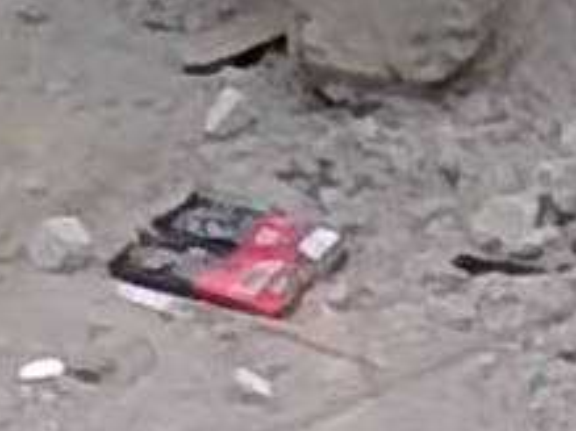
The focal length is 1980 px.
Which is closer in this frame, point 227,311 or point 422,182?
point 227,311

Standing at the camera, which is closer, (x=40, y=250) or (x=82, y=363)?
(x=82, y=363)

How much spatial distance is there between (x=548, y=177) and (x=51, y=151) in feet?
0.943

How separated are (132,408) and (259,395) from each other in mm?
58

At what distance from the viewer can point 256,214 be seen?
1.076 m

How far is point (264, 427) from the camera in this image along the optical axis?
0.899 metres

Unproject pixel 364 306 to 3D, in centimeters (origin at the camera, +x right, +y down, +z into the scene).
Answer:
(3.8, 4.6, 100.1)

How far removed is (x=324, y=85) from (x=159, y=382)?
0.961 feet

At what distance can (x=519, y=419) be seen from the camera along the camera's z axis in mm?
883

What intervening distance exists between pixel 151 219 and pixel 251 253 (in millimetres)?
70

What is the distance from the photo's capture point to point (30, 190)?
109.6cm

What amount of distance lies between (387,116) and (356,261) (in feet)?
0.423

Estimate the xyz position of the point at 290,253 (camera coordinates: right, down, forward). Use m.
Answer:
(0.002, 0.020, 1.031)

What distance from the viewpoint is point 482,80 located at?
1145 mm

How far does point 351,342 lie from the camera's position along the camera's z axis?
97.1 centimetres

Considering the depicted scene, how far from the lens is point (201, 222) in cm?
106.4

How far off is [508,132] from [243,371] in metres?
0.280

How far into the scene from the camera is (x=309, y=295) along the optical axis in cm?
100.0

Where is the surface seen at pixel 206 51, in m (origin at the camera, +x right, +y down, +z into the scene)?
(-0.052, -0.106, 1.282)

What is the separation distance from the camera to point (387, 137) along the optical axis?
1.133 metres
